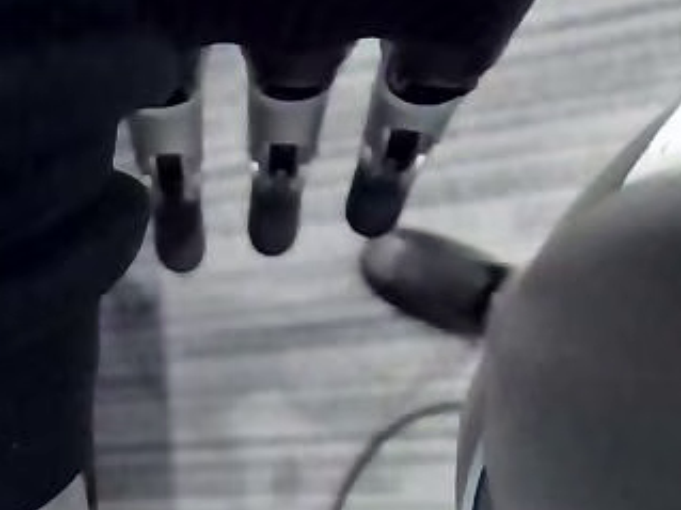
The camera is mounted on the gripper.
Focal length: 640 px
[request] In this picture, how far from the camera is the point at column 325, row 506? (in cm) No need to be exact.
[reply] 60 cm
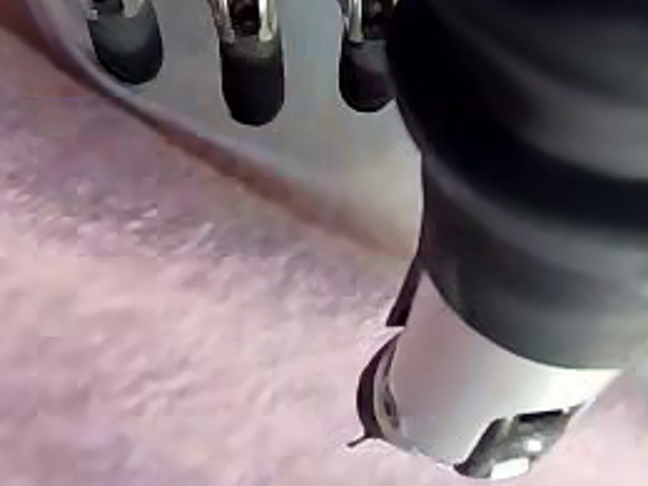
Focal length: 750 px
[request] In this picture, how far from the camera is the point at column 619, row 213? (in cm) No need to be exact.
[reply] 6 cm
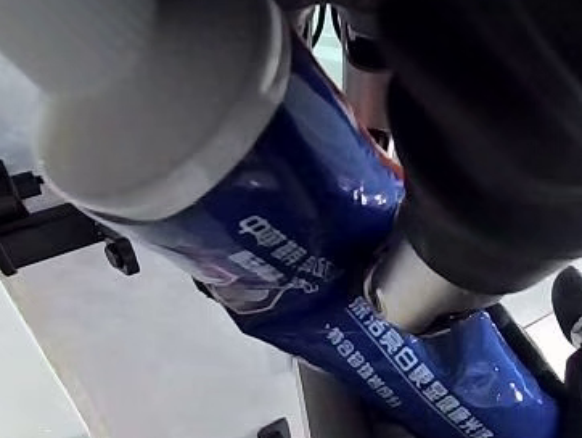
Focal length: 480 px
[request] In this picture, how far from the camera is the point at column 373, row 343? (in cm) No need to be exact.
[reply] 11 cm
